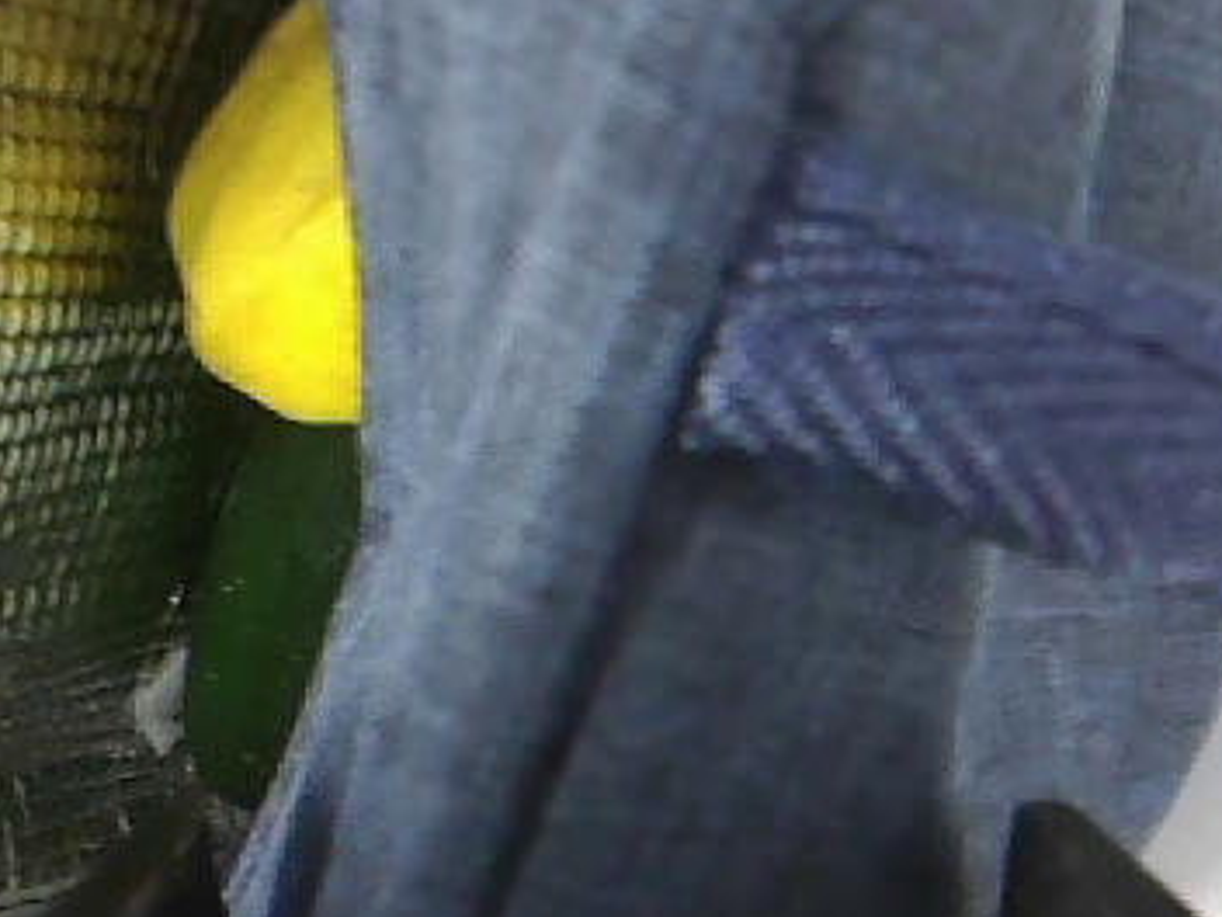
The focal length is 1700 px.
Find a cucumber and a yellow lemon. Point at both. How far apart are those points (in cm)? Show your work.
Cucumber: at (286, 526), depth ~ 28.0 cm
Yellow lemon: at (255, 224), depth ~ 21.9 cm
Difference across the image ~ 3.8 cm
Depth difference = 28.0 - 21.9 = 6.1 cm
Straight-line distance = sqrt(difference across the image**2 + depth difference**2) = sqrt(3.8**2 + 6.1**2) = 7.2 cm
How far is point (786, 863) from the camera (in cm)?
11.1
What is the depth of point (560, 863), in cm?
10.0
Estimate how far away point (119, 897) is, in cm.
10.2
